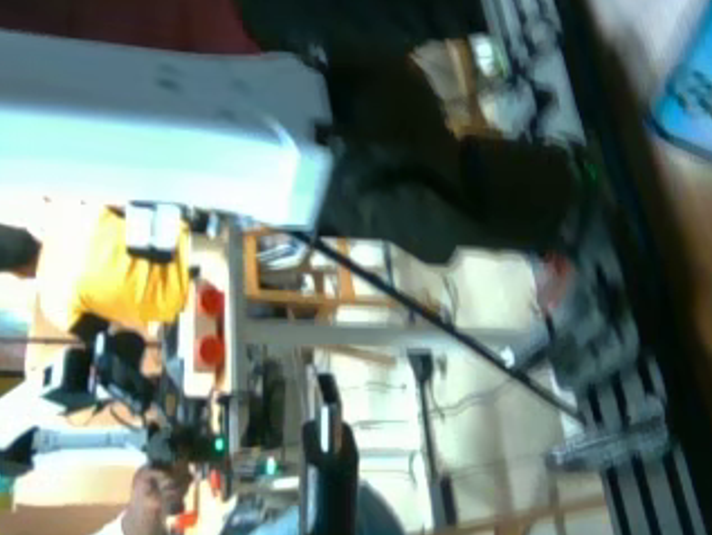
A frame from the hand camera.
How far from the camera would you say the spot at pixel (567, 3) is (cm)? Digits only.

44.0

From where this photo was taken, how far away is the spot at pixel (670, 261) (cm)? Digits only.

35.4

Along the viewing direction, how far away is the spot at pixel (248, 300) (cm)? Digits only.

148.9

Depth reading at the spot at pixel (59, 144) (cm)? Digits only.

29.9

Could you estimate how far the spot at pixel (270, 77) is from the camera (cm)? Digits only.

32.9

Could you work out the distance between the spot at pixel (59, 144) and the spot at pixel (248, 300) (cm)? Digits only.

120.0

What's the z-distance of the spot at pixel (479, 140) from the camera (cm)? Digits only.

36.8

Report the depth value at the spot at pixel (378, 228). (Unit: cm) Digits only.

34.9

